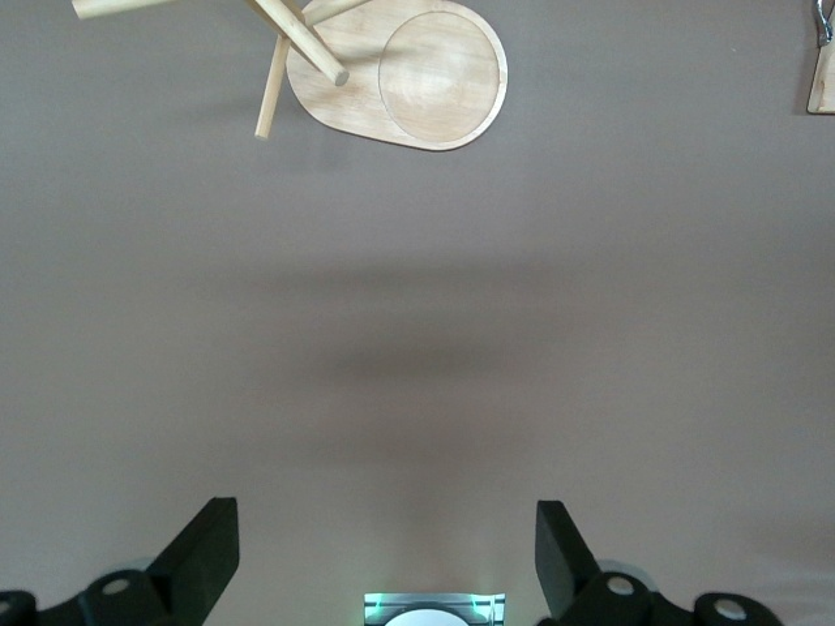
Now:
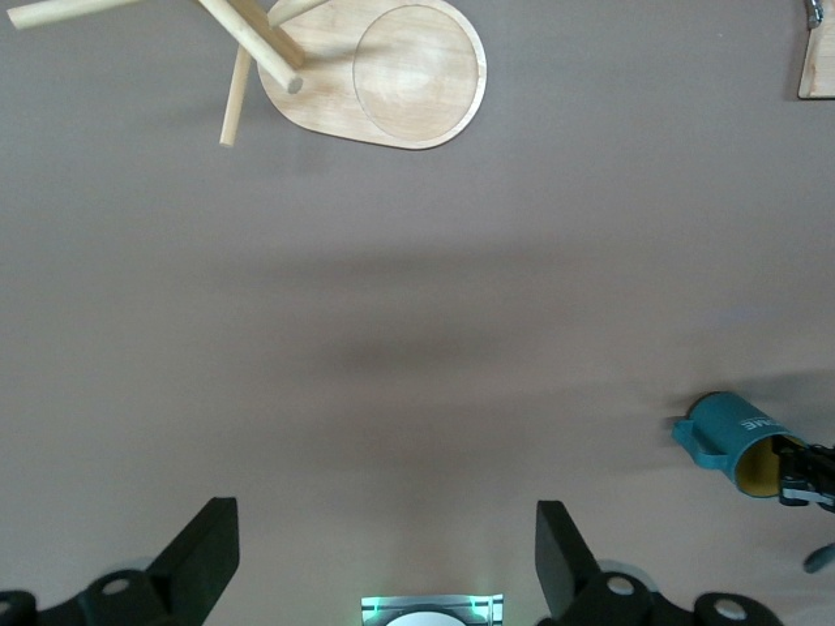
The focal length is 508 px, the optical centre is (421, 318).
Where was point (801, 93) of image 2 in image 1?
[810, 108]
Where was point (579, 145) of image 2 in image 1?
[594, 152]
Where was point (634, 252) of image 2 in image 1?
[644, 257]
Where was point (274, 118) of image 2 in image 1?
[300, 115]
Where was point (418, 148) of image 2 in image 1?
[438, 149]
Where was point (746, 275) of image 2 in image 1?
[753, 284]
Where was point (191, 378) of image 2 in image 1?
[205, 368]
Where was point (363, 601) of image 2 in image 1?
[365, 598]
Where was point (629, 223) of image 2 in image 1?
[640, 229]
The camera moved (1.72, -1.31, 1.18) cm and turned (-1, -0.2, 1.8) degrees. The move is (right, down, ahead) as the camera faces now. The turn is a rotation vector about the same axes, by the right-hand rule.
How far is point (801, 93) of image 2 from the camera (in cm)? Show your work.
Same point in image 1: (810, 108)
Lens distortion: small
With the camera's turn undone = (810, 108) rotated by (1, 0.2, -1.8) degrees = (809, 85)
Shift in x = 809 - 801 = 8 px, too small to triangulate
Depth ≈ 49.0 cm
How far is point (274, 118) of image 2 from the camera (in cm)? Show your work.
Same point in image 1: (300, 115)
Lens distortion: small
With the camera's turn undone = (300, 115) rotated by (1, 0.2, -1.8) degrees = (295, 109)
Shift in x = 295 - 274 = 21 px
Pixels from centre = 295 - 421 = -126 px
Depth = (focal length × move right - pixels from centre × move ahead) / shift = (508 × 1.72 - (-126) × 1.18) / 21 = (873.76 - (-148.68)) / 21 = 1022.44 / 21 = 48.7 cm
